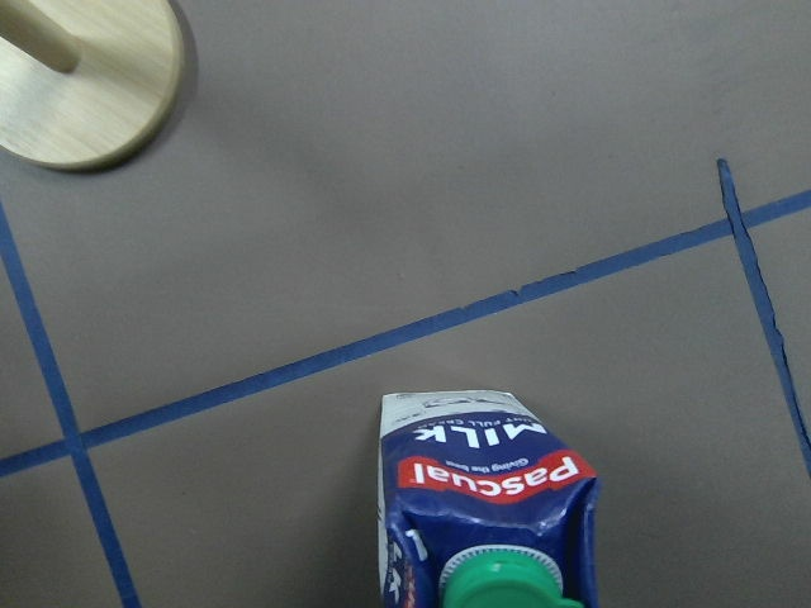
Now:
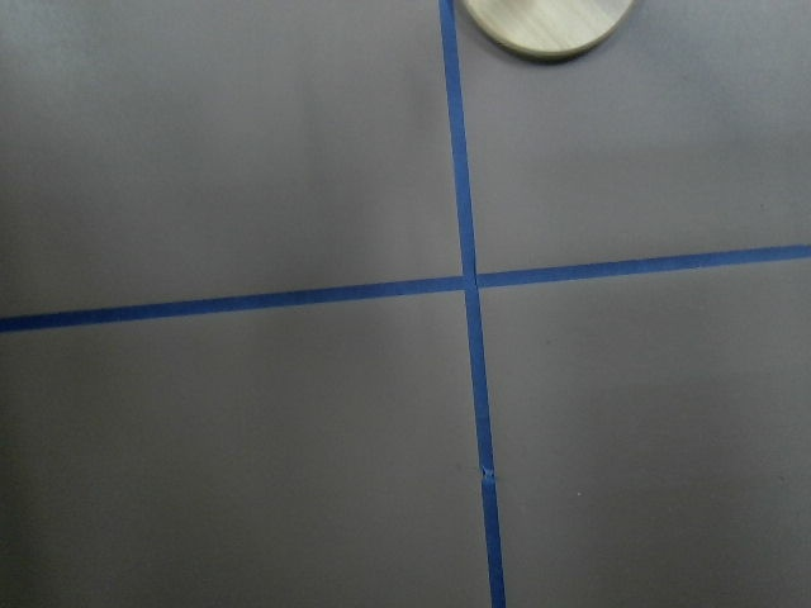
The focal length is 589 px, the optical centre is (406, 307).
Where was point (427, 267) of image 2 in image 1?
[21, 439]
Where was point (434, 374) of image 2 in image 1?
[60, 559]
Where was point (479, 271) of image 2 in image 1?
[82, 429]
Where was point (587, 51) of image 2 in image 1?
[139, 148]
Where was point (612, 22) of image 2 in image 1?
[152, 110]
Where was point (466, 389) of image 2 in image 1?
[102, 568]
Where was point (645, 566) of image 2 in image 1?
out of view
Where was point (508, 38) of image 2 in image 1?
[41, 157]
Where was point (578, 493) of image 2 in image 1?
out of view
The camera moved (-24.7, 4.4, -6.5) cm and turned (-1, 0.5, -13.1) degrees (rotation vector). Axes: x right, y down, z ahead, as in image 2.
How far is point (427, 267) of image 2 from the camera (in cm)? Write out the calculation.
Same point in image 1: (21, 439)
Lens distortion: small
Corrected for the turn = (21, 439) rotated by (1, -0.5, 13.1) degrees = (-4, 338)
Parallax in x = -4 - 427 = -431 px
Pixels from centre = -4 - 406 = -410 px
Depth = (focal length · move right - pixels from centre · move ahead) / parallax = (589 · (-24.7) - (-410) · (-6.5)) / (-431) = (-14548.3 - 2665) / (-431) = -17213.3 / (-431) = 39.9 cm
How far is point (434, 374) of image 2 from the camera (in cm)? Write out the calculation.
Same point in image 1: (60, 559)
Lens distortion: small
Corrected for the turn = (60, 559) rotated by (1, -0.5, 13.1) degrees = (8, 463)
Parallax in x = 8 - 434 = -426 px
Pixels from centre = 8 - 406 = -398 px
Depth = (focal length · move right - pixels from centre · move ahead) / parallax = (589 · (-24.7) - (-398) · (-6.5)) / (-426) = (-14548.3 - 2587) / (-426) = -17135.3 / (-426) = 40.2 cm
